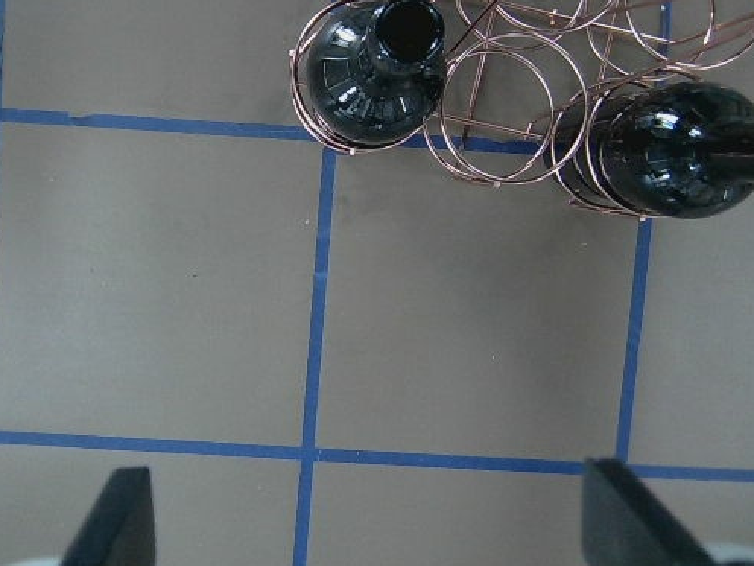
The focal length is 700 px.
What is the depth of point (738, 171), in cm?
31.3
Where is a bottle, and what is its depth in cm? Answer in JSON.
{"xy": [376, 61], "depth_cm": 26.7}
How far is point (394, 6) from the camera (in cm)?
25.8
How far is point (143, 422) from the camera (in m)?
0.527
